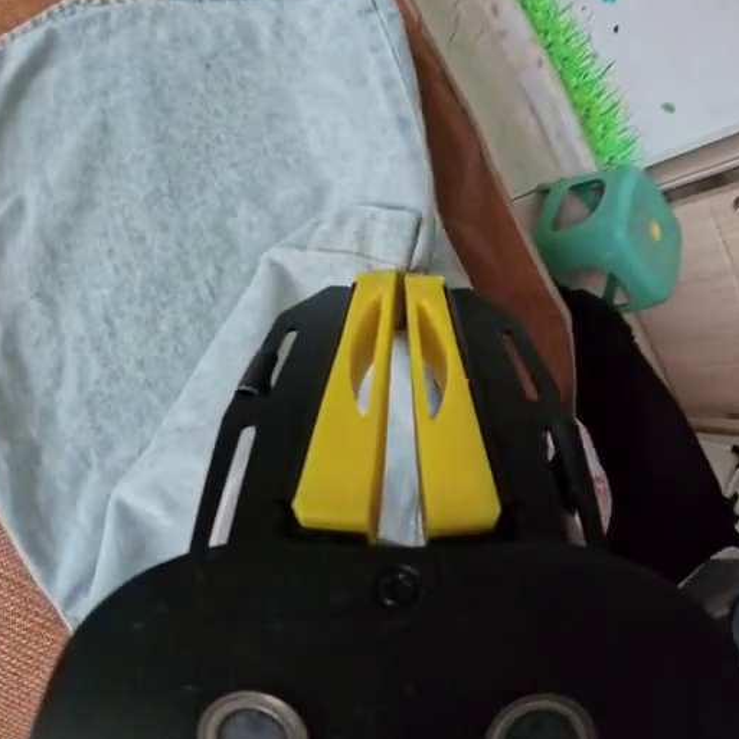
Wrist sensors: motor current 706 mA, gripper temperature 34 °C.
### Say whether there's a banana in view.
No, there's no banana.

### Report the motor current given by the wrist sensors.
The motor current is 706 mA.

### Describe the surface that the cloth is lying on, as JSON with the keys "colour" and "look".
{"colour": "orange-brown", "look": "woven fabric"}

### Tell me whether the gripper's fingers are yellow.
Yes, the gripper's two fingers are yellow.

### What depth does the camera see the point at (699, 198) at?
~1.028 m.

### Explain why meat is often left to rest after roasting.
Resting lets the juices settle back through the meat, so fewer run out when it's carved.

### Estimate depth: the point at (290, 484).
~0.074 m.

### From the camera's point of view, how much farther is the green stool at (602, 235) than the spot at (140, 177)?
~0.685 m.

